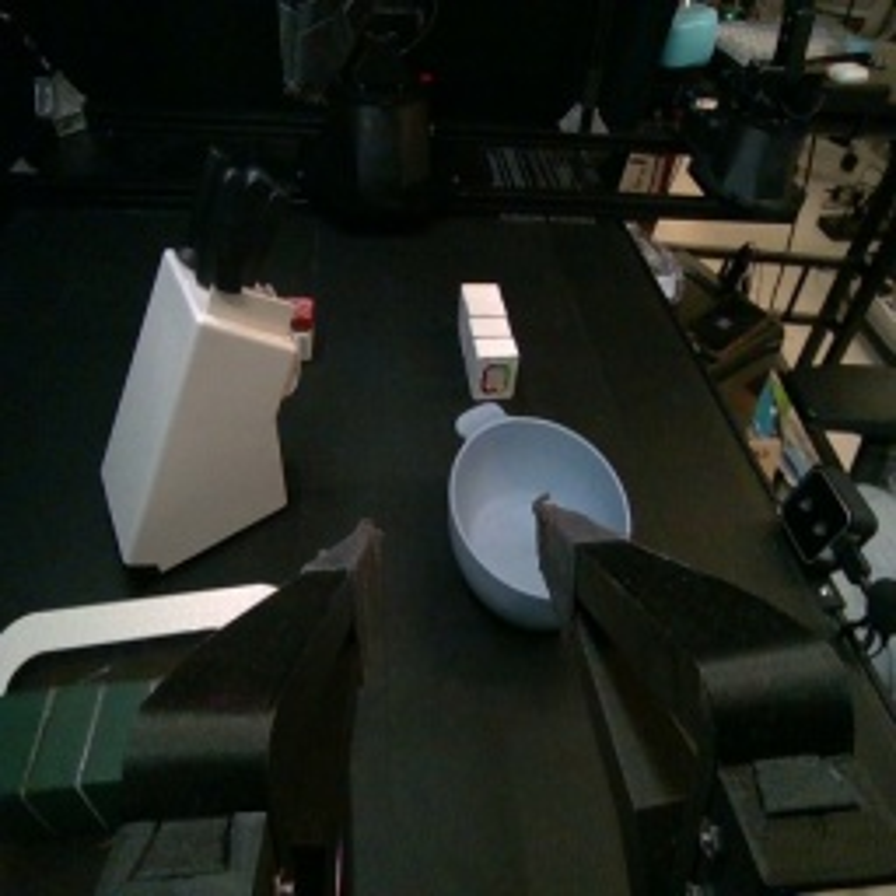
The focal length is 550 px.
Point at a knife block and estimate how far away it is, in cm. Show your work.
Position in the image: (190, 463)
Edge pixels: (124, 399), (279, 444)
Span in pixels = sqrt((279 - 124)^2 + (444 - 399)^2) = 161 px
True span: about 10.2 cm
Distance from the camera = focal length * true span / span in pixels = 550 * 10.2 / 161 = 34.8 cm
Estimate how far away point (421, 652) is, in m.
0.346
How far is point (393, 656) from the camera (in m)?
0.343
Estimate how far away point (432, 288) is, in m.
0.579
